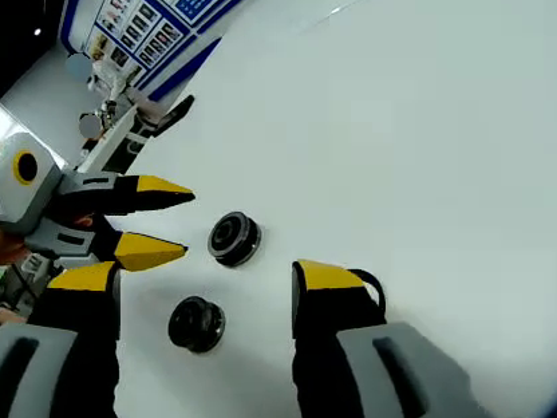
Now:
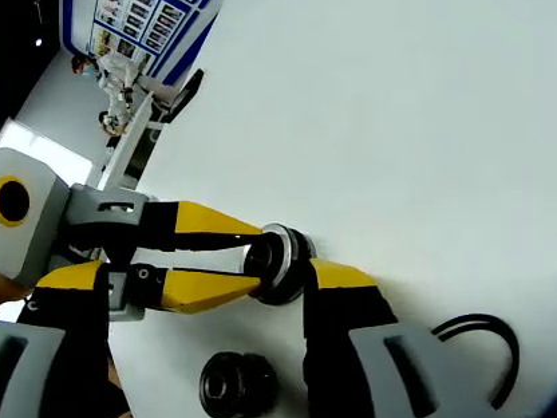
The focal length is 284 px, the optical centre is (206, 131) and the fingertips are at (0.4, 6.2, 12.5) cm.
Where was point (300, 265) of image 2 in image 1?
[247, 244]
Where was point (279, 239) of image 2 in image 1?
[238, 222]
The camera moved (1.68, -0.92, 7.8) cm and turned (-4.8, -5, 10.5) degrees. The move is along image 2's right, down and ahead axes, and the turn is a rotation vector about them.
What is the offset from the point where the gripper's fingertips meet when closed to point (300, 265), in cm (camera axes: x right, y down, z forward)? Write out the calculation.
Match in image 1: (247, 244)
Lens distortion: too large to triangulate
Estimated depth ≈ 11.9 cm
Right of the camera ≈ 4.5 cm
Down from the camera ≈ 6.3 cm
Offset = (right, down, depth) − fingertips = (4.5, 6.3, 11.9) − (0.4, 6.2, 12.5) = (4.1, 0.1, -0.6) cm
Between the fingers? maybe
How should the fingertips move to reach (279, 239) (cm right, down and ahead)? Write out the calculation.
Match in image 1: (238, 222)
Lens distortion: small
Corrected for the turn = (238, 222) rotated by (4.8, 5, -10.5) degrees = (276, 188)
Shift in y = 188 − 239 = -51 px
Pixels from centre = 188 − 131 = 57 px
Depth = (focal length × move down − pixels from centre × move ahead) / shift = (284 × (-0.92) − 57 × 7.8) / (-51) = (-261.28 − 444.6) / (-51) = -705.88 / (-51) = 13.8 cm
Right of the camera ≈ 3.8 cm
Down from the camera ≈ 5.6 cm
Offset = (right, down, depth) − fingertips = (3.8, 5.6, 13.8) − (0.4, 6.2, 12.5) = (3.4, -0.6, 1.3) cm
Between the fingers? maybe
